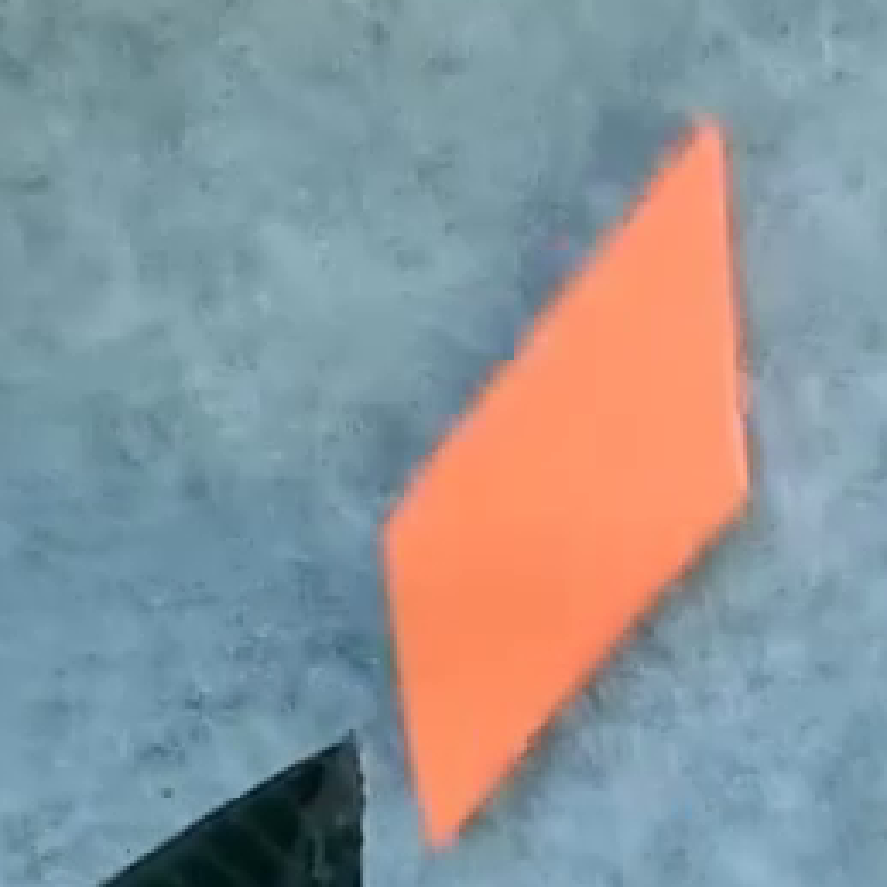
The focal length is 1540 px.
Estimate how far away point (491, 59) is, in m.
0.146
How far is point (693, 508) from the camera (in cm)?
14.5
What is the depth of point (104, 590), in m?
0.163
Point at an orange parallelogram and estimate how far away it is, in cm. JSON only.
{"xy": [570, 484], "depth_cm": 14.6}
